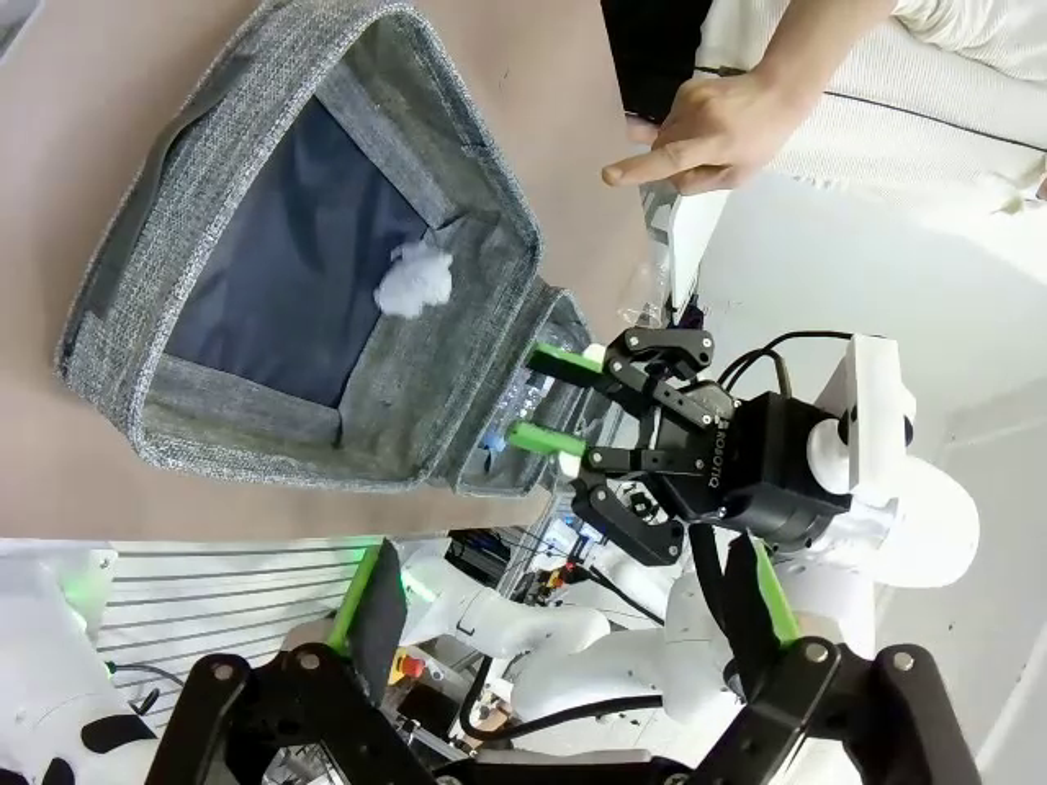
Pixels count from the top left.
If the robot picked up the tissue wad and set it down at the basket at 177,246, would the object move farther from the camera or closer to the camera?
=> Closer.
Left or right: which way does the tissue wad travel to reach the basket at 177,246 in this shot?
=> Left.
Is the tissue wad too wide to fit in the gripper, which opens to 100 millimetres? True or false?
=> False.
